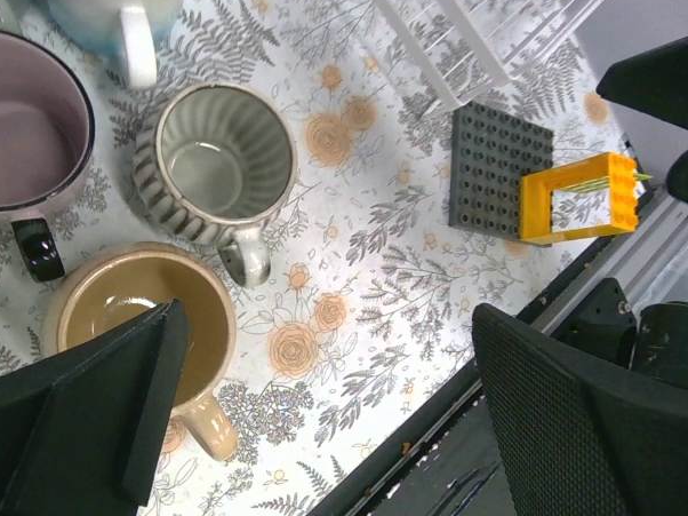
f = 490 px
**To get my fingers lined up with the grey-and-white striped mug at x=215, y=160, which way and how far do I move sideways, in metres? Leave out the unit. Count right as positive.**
-0.085

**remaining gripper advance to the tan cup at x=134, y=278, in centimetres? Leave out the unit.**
7.7

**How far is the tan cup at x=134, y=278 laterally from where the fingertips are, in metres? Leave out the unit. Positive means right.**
-0.107

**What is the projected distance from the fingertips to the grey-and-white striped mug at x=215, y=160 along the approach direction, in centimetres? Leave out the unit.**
19.8

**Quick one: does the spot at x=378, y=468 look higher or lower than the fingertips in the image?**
lower

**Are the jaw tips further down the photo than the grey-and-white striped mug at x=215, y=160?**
yes

